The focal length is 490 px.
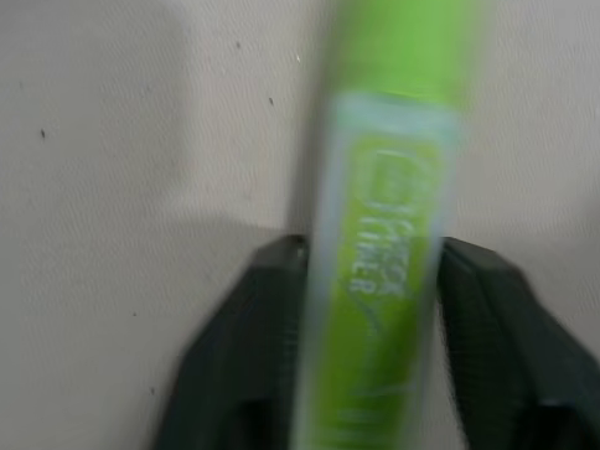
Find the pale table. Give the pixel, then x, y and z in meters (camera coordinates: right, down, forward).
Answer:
(91, 166), at (-0.045, -0.013, 0.108)

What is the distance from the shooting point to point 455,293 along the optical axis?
80 mm

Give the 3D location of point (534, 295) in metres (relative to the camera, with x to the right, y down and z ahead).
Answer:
(0.035, 0.011, 0.071)

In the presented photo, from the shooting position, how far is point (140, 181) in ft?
0.351

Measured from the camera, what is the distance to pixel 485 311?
0.070 meters

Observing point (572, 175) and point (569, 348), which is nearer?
point (569, 348)

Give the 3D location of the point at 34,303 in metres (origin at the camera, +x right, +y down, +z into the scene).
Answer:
(-0.057, 0.017, 0.108)

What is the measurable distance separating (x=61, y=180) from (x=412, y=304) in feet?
0.256

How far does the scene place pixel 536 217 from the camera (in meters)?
0.103

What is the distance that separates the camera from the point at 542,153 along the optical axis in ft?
0.337

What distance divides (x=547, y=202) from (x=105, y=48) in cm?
10.1

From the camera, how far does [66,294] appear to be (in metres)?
0.108

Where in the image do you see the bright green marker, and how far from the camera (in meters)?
(394,217), 0.085 meters

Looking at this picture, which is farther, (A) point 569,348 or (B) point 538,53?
(B) point 538,53

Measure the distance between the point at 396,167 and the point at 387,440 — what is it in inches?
1.90

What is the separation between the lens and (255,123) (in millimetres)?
105

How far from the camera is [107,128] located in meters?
0.107

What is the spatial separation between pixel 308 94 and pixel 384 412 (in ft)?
0.213
